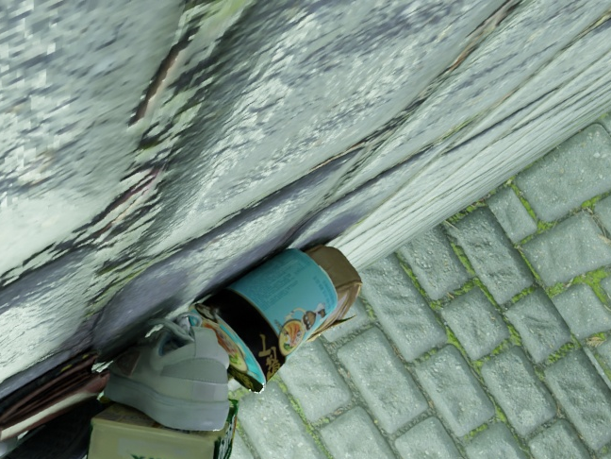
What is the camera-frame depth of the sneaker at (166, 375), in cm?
80.5
